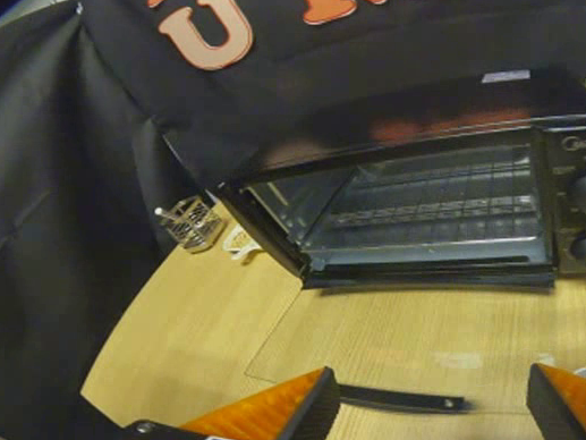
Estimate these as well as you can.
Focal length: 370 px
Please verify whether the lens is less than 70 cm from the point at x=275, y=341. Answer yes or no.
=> Yes
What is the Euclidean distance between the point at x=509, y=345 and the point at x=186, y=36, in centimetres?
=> Around 112.9 cm
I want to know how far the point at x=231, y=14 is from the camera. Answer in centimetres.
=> Around 83.1 cm
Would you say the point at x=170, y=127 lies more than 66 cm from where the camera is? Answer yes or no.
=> Yes
